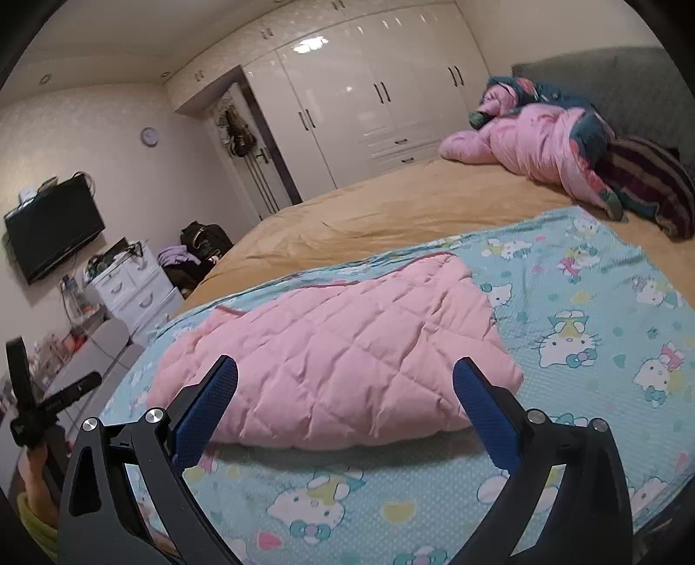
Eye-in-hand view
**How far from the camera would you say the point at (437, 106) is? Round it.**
Approximately 208 cm.

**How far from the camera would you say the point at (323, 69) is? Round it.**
Approximately 198 cm.

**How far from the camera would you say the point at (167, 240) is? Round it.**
Approximately 204 cm.

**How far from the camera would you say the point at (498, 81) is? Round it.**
Approximately 94 cm.

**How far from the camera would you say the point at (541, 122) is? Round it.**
Approximately 59 cm.

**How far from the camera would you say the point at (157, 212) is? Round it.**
Approximately 195 cm.

